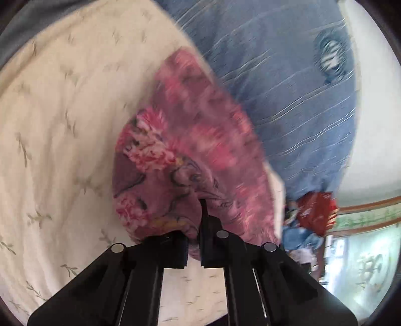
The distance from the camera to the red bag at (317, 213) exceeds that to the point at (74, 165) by 532 mm.
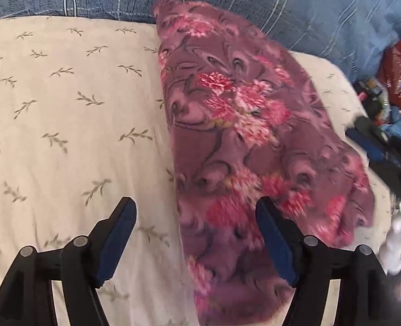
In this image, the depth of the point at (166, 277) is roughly 144 mm.
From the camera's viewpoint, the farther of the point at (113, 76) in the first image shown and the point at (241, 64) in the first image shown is the point at (241, 64) in the first image shown.
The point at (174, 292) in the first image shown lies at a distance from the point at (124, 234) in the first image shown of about 98 mm.
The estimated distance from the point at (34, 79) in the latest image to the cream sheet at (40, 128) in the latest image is 63 mm.
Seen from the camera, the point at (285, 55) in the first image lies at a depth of 233 mm.
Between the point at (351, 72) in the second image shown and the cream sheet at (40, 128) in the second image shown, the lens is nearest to the cream sheet at (40, 128) in the second image shown.
